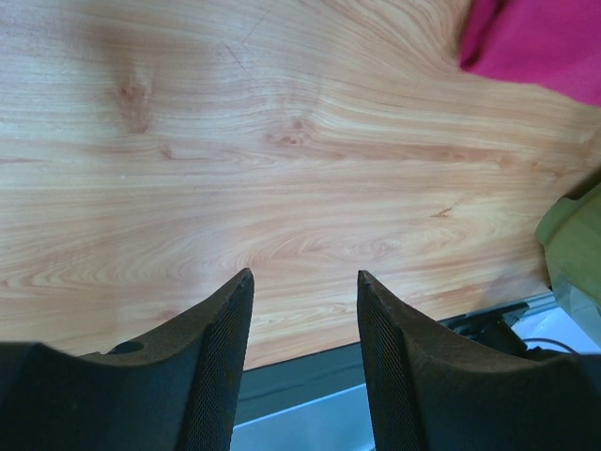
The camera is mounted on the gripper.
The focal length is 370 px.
| gripper lateral delta to the cloth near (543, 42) | 6.5 inches to the right |
| the cloth along-axis offset from the gripper tips | 7.2 inches |
